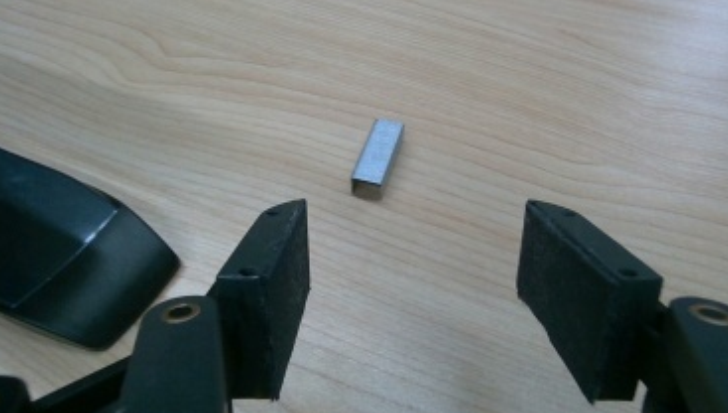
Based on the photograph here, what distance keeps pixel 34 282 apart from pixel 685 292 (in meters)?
0.21

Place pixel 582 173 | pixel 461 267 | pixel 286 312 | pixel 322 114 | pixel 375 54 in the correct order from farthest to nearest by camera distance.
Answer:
pixel 375 54 > pixel 322 114 > pixel 582 173 > pixel 461 267 > pixel 286 312

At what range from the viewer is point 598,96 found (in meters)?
0.20

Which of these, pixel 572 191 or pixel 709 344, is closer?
pixel 709 344

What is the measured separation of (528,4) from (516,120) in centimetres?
10.2

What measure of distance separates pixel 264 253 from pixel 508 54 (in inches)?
7.60

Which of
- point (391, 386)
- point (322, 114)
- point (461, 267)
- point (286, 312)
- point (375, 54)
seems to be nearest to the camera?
point (286, 312)

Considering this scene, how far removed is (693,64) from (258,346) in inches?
9.97

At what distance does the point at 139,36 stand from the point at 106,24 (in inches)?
1.03

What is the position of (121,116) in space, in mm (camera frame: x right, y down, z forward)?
(-113, -42, 203)

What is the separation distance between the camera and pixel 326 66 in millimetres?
220

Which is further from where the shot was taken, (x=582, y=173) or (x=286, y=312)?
(x=582, y=173)

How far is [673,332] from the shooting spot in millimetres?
62

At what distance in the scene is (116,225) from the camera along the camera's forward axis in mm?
149

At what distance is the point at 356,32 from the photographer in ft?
0.78

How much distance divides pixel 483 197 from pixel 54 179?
161 mm

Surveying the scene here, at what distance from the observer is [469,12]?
0.25 meters

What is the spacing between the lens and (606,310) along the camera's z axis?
0.225 ft

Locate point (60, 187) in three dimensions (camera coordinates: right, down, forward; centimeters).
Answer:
(-10.9, -0.7, 15.7)

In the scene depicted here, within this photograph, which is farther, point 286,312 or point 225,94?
point 225,94

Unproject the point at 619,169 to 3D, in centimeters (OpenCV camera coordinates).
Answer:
(10.6, -1.5, 17.4)

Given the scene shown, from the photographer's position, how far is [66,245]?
5.67 inches

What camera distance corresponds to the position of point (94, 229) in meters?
0.15
